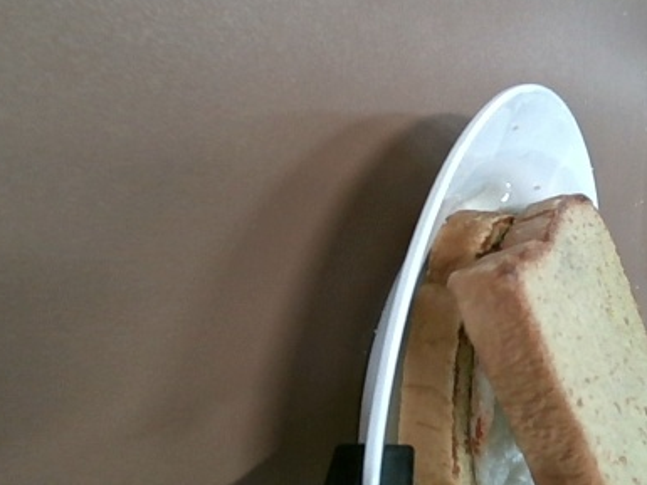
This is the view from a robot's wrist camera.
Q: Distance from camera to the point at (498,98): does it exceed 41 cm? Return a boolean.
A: false
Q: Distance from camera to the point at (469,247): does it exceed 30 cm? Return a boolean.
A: false
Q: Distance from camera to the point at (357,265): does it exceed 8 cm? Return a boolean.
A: true
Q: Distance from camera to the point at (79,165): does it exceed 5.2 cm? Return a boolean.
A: true
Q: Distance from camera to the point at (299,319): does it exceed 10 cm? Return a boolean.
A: true
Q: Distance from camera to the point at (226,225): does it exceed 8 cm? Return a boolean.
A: true
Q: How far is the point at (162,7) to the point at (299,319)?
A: The distance is about 7.8 cm.
